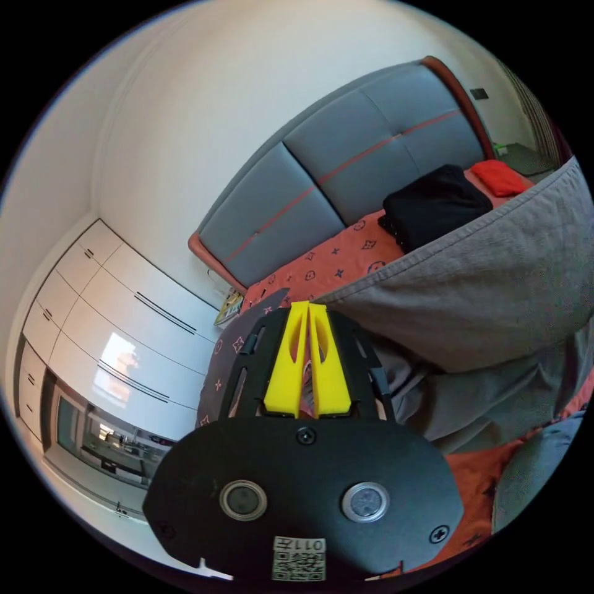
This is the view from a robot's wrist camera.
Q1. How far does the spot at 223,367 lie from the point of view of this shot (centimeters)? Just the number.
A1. 61.9

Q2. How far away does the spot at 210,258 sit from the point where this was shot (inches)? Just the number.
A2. 49.9

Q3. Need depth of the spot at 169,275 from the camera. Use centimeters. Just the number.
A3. 178.0

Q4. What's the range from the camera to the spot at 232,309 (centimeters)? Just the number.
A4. 151.4

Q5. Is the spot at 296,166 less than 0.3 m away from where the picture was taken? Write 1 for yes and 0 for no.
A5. 0

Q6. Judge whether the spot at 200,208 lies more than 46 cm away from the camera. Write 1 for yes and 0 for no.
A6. 1

